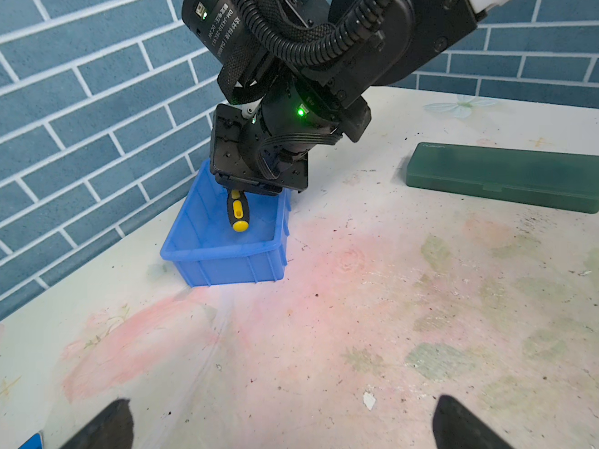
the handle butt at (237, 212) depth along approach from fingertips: 0.238 meters
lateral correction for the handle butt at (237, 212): left
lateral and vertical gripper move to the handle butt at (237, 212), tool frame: left by 0.051 meters / down by 0.056 meters
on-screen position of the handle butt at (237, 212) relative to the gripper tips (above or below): above
